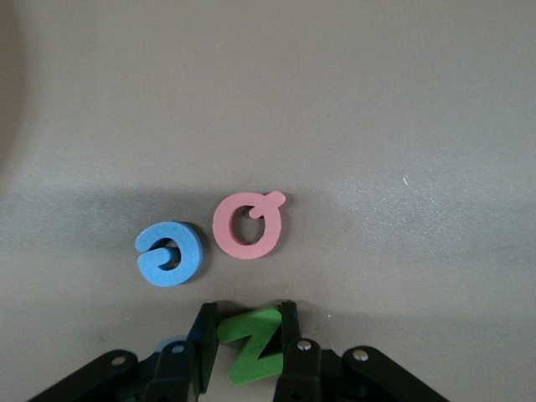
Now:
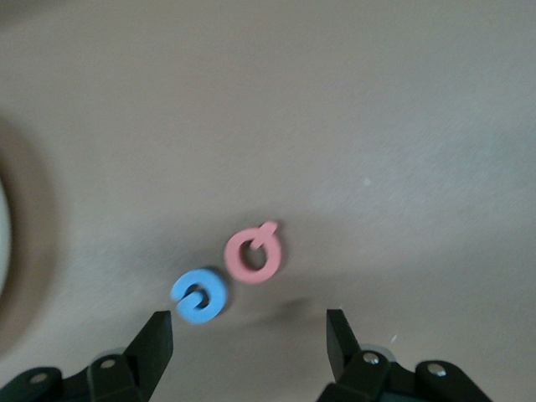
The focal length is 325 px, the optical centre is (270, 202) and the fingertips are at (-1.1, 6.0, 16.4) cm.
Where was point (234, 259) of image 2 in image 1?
[224, 223]
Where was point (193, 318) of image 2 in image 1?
[154, 278]
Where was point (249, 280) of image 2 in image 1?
[234, 254]
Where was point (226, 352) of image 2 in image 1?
[181, 328]
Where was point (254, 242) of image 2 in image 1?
[253, 211]
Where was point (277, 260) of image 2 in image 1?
[274, 240]
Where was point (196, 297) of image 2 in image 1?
[164, 254]
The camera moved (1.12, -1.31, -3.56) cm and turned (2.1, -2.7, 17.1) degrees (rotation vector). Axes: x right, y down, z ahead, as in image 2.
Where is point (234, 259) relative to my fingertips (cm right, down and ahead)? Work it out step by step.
In image 1: (224, 223)
Lens distortion: small
With the camera's turn undone = (224, 223) rotated by (-2.1, 2.7, -17.1) degrees = (249, 245)
Disparity in x = 249 - 234 = 15 px
Pixels from centre = 249 - 270 = -21 px
Depth = (focal length · move right - pixels from centre · move ahead) / disparity = (325 · 1.12 - (-21) · (-3.56)) / 15 = (364 - 74.76) / 15 = 289.24 / 15 = 19.3 cm
Right of the camera = (x - centre x) · depth / focal length = (234 - 270) · 19.3 / 325 = -2.1 cm
Down from the camera = (y - centre y) · depth / focal length = (259 - 202) · 19.3 / 325 = 3.4 cm
Offset = (right, down, depth) - fingertips = (-2.1, 3.4, 19.3) - (-1.1, 6.0, 16.4) = (-1.0, -2.6, 2.9) cm
If I closed now, would that point be between the fingertips? no
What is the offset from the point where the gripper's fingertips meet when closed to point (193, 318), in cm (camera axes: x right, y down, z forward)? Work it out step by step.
In image 1: (154, 278)
Lens distortion: small
With the camera's turn undone = (154, 278) rotated by (-2.1, 2.7, -17.1) degrees = (199, 318)
Disparity in x = 199 - 193 = 6 px, too small to triangulate
Estimated depth ≈ 19.5 cm
Right of the camera = (x - centre x) · depth / focal length = (193 - 270) · 19.5 / 325 = -4.6 cm
Down from the camera = (y - centre y) · depth / focal length = (318 - 202) · 19.5 / 325 = 7.0 cm
Offset = (right, down, depth) - fingertips = (-4.6, 7.0, 19.5) - (-1.1, 6.0, 16.4) = (-3.5, 1.0, 3.1) cm
If I closed now, would that point be between the fingertips? no
